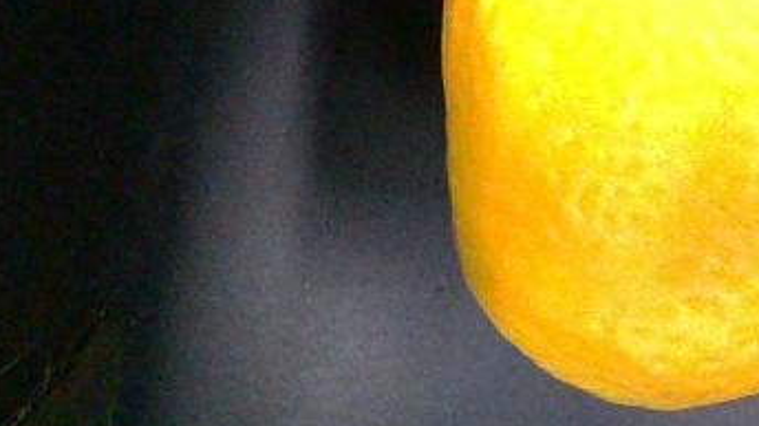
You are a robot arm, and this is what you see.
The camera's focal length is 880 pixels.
Relative to the claw's center line in the wrist camera, how far up or down is the lemon? Use a full sentence. Looking through the wrist camera, the vertical separation between the gripper's forward line and the lemon is 0.038m up.
I need to line up with the lemon. How far sideways? Use a full sentence. Centering the tool tip on the lemon calls for a sideways translation of 0.020m to the right.
The lemon is how far from the camera? Tell me briefly. The distance from the camera to the lemon is 0.080m.
